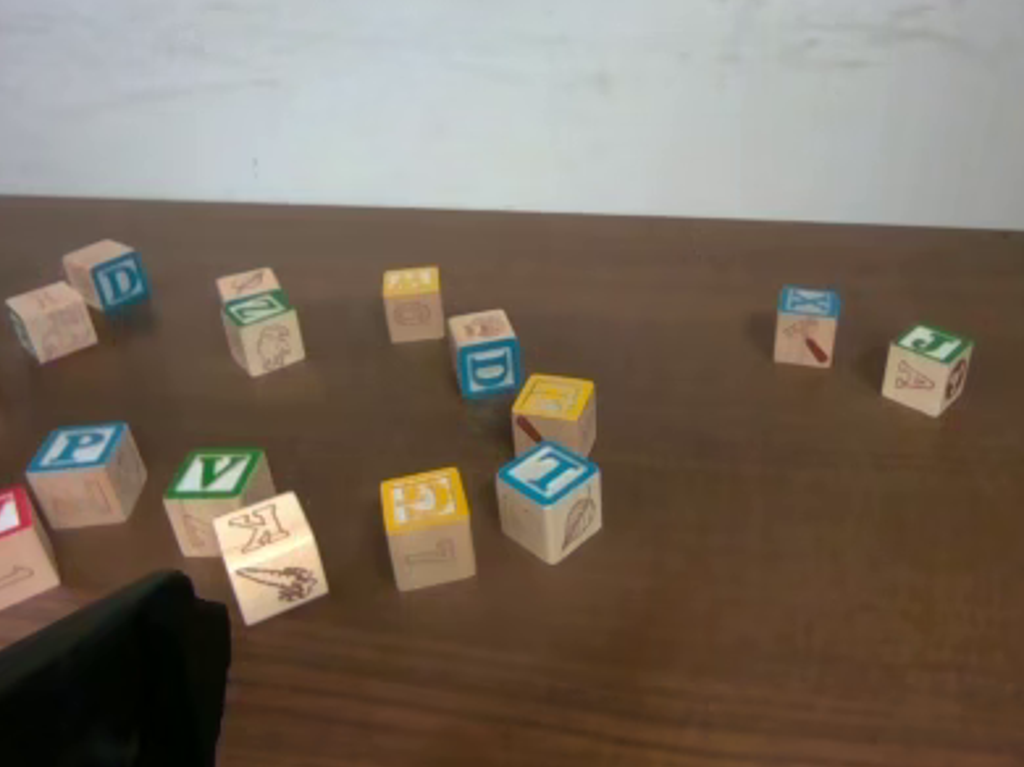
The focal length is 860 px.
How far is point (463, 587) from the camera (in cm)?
32.7
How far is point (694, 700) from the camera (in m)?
0.283
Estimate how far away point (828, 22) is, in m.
0.566
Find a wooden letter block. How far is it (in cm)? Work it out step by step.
Location: (424, 500)
Edges: (418, 473), (438, 582)
Size in pixels = √((438 − 418)² + (582 − 473)²) = 111 px
Real size ≈ 4.2 cm
Depth = focal length × real size ÷ size in pixels = 860 × 4.2 ÷ 111 = 32.5 cm
